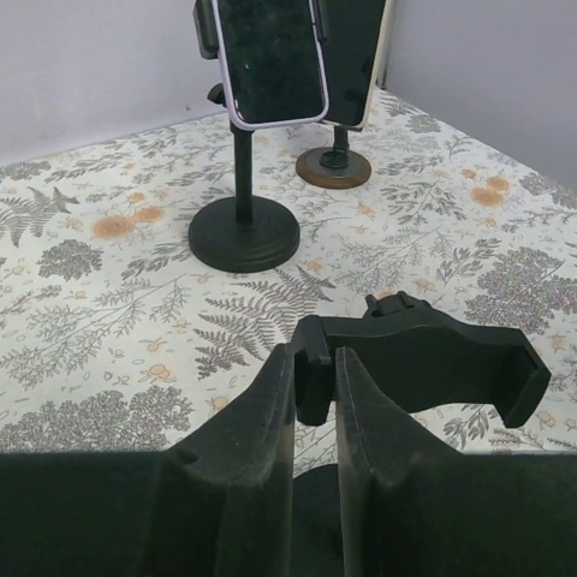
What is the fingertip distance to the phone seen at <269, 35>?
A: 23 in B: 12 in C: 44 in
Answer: B
